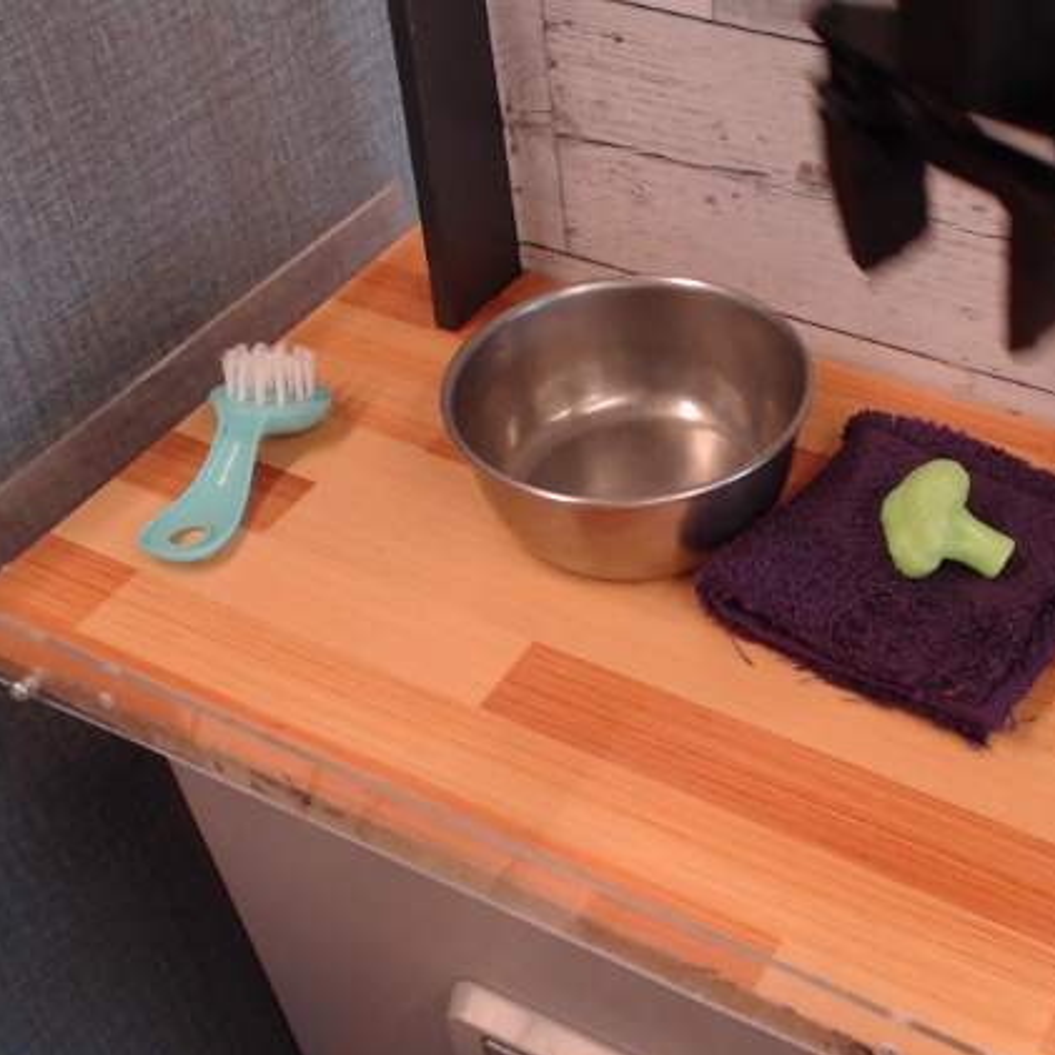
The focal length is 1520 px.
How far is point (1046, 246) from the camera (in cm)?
36.3
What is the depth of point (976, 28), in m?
0.346
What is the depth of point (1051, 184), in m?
0.358
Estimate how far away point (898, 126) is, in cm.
39.4
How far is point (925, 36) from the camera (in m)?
0.357
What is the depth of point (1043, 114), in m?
0.352
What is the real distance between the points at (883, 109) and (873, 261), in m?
0.046
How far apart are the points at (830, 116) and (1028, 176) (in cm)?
6.0
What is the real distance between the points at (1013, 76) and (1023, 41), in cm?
0.8
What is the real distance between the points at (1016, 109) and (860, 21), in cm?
6.0
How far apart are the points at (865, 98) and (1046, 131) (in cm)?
6.6
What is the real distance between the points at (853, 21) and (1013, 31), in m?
0.054
